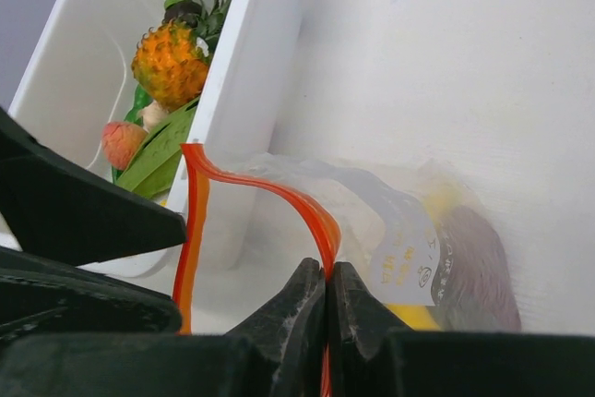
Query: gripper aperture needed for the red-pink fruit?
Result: roughly 2.0 inches
